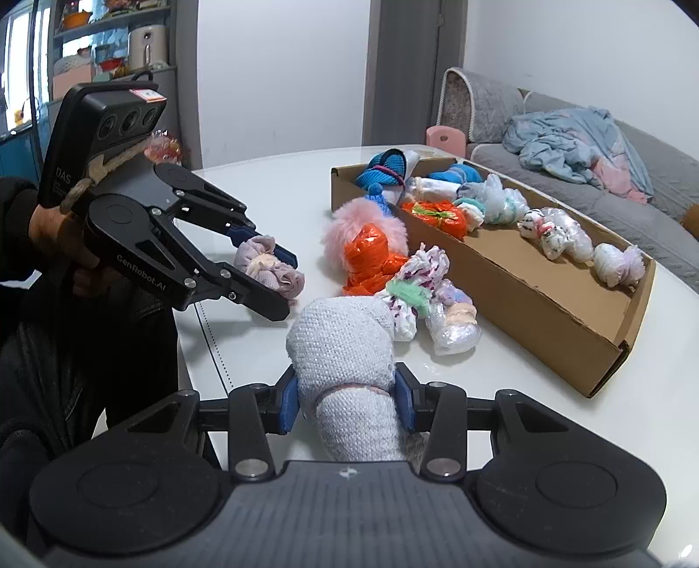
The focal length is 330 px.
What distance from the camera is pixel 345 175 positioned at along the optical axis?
0.339m

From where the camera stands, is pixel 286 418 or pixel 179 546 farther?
pixel 286 418

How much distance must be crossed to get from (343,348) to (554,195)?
49.90 inches

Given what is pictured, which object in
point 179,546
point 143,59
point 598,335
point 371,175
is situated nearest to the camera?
point 179,546

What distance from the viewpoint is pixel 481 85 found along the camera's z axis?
118.0cm

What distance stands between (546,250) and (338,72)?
1.458 meters

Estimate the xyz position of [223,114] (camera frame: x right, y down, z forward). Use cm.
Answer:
(-50.8, -75.5, 111.5)

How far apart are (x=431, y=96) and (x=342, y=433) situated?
7.865ft

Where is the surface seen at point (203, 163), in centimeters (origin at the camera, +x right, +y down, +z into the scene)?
(-60.1, -56.6, 118.9)

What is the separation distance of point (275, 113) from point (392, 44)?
1245 mm

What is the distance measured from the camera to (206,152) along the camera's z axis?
1171mm

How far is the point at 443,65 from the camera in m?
1.734

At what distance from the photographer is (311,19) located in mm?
1050

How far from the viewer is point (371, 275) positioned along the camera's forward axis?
0.212m

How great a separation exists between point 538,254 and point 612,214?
97.2cm

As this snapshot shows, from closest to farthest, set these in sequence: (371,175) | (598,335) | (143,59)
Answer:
(598,335), (371,175), (143,59)

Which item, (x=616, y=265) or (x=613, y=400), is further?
(x=616, y=265)

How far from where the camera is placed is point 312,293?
0.790 feet

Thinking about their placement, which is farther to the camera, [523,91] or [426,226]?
[523,91]

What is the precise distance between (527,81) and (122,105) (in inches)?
84.31

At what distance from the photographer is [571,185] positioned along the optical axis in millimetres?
991

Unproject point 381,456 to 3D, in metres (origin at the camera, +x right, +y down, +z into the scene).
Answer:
(0.012, 0.056, 0.106)

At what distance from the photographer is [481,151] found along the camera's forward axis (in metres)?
1.249
